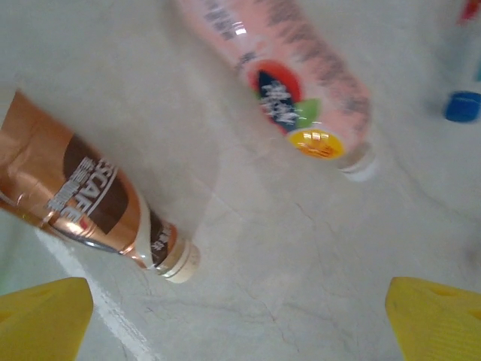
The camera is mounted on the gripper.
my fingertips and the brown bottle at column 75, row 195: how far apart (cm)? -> 11.4
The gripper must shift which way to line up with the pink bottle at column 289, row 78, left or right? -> right
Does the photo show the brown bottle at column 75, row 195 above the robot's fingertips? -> yes
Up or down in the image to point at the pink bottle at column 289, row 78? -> up
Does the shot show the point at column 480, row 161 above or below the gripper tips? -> above
